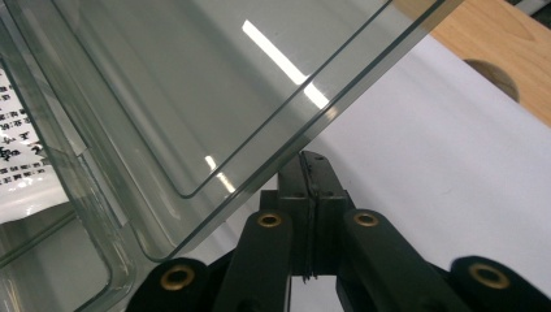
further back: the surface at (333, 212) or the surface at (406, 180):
the surface at (406, 180)
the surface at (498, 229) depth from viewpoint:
13.8 cm
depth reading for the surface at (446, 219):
13.8 cm
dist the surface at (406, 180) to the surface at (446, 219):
2.6 cm
